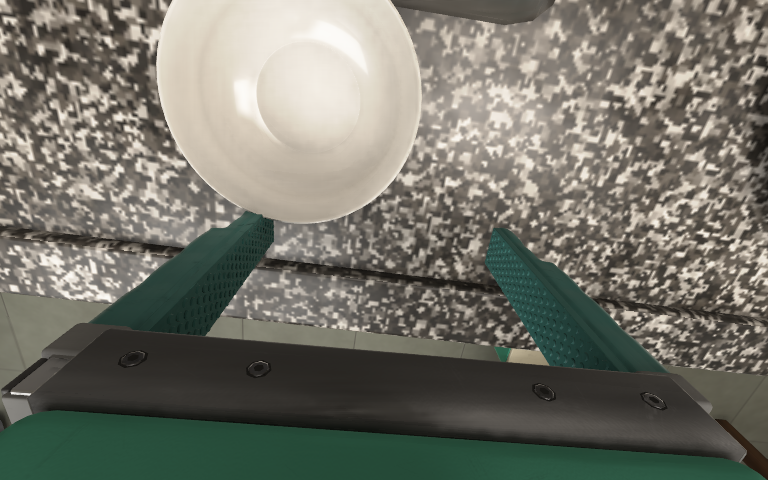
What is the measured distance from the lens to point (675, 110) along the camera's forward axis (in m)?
0.211

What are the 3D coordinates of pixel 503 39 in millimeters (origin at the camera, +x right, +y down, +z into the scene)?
(67, -113, 196)

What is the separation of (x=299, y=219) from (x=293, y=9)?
0.107 m

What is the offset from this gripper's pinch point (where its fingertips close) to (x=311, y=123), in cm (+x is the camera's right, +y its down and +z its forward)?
(-4.2, -6.5, -0.3)

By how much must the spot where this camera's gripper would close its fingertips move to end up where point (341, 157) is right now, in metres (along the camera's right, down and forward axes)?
(-0.025, -0.046, 0.001)

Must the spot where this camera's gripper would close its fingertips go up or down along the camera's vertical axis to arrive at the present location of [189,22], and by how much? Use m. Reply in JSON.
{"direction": "up", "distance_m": 0.094}

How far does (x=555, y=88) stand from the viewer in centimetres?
20.6

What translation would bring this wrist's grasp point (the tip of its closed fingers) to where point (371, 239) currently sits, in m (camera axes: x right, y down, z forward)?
(-0.008, 0.003, 0.035)

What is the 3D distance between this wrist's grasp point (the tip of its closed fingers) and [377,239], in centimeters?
3.5

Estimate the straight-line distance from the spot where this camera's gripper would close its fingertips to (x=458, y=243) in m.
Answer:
0.064

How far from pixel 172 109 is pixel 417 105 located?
115mm

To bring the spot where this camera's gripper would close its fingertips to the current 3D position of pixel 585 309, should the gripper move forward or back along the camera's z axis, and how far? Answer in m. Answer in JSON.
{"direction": "back", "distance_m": 0.081}

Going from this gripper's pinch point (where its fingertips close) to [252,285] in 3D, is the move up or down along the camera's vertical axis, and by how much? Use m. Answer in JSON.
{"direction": "down", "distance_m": 0.036}

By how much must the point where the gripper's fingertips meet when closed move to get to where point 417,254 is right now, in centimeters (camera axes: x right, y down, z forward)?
(2.4, 1.4, 3.9)

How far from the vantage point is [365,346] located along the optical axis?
143.0 centimetres

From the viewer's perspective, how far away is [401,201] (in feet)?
0.762

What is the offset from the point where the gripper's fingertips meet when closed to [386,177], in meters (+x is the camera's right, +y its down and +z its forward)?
(0.002, -0.028, -0.030)

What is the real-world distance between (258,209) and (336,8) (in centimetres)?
10.9

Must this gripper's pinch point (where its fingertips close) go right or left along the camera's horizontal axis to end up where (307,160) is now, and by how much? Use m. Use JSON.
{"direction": "left", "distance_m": 0.046}

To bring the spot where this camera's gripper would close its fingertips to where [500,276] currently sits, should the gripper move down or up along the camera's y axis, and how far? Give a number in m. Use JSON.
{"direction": "down", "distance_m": 0.023}
